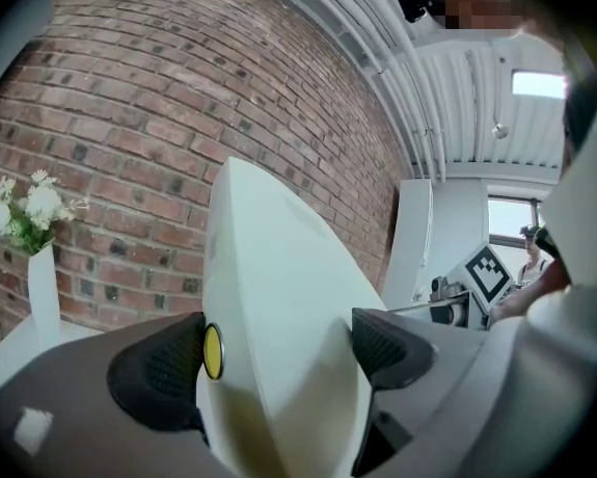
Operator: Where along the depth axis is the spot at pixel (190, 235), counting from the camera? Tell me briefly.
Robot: In camera coordinates, the spot at pixel (190, 235) has a depth of 32.9cm.
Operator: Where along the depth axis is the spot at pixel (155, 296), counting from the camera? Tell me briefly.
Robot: In camera coordinates, the spot at pixel (155, 296) has a depth of 27.7cm.
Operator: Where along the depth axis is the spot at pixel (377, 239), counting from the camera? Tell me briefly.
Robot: In camera coordinates, the spot at pixel (377, 239) has a depth of 110.1cm.
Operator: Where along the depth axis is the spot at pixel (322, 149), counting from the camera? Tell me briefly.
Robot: In camera coordinates, the spot at pixel (322, 149) has a depth of 60.4cm.
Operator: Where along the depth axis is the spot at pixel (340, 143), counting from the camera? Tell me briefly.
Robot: In camera coordinates, the spot at pixel (340, 143) has a depth of 68.4cm.
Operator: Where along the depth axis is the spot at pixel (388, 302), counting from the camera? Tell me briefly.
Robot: In camera coordinates, the spot at pixel (388, 302) has a depth of 112.1cm.
